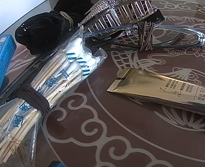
Query: Report the depth value at the rhinestone hair clip at (119, 7). A rough figure will do.
Result: 179 millimetres
Query: So how far away from us is point (37, 39) in this picture? A rough figure will do.
Result: 164 millimetres
Query: I'd like the distance from the camera to the black velvet scrunchie at (50, 25). A rough figure will do.
Result: 164 millimetres
Query: i need the depth for the gold eye cream tube at (187, 96)
A rough figure will do.
Result: 117 millimetres
Query: What is the distance between point (37, 39) and the gold eye cream tube at (187, 96), measured point to point? A rough figure will do.
Result: 140 millimetres
Query: How far away from the viewer does point (152, 24) sit? A rough figure will do.
Result: 173 millimetres
Query: Give me the range from the camera to point (111, 166). A rough figure will do.
Result: 109 millimetres
